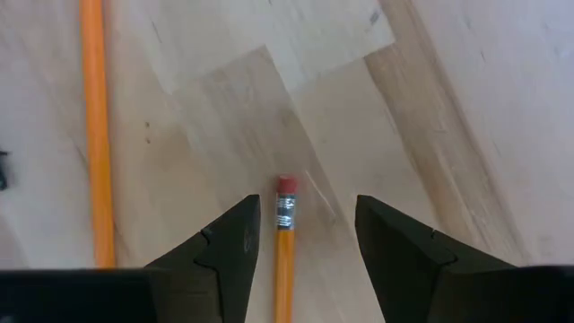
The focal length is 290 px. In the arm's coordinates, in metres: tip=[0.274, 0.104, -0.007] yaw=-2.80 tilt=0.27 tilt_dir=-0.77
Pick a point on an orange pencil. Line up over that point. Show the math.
Orange pencil: pixel (285, 251)
Spot straight below the gripper: (314, 204)
Error right in the picture ~ -0.011 m
Error up in the picture ~ -0.018 m
Picture right, in the arm's axes = (cos(yaw), sin(yaw)) = (cos(-2.80), sin(-2.80)) = (-0.942, -0.335)
Picture up, in the arm's axes = (-sin(yaw), cos(yaw)) = (0.335, -0.942)
Move = error right * picture right + error up * picture up = -0.011 * (-0.942, -0.335) + (-0.018) * (0.335, -0.942) = (0.004, 0.021) m
Goal = tip + move = (0.274, 0.104) + (0.004, 0.021) = (0.278, 0.125) m
Length of the move = sqrt(0.004**2 + 0.021**2) = 0.021 m
Lined up before the move (within 0.02 m)? 0.021 >= 0.02, so no
